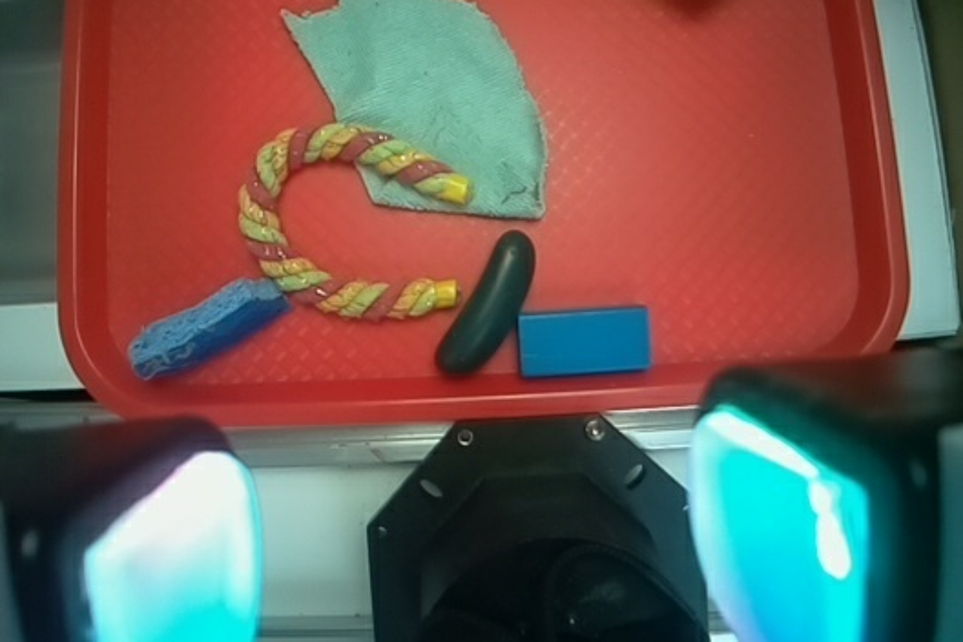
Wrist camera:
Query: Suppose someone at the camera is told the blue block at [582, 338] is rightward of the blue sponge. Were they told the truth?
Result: yes
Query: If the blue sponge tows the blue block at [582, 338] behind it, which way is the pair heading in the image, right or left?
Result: left
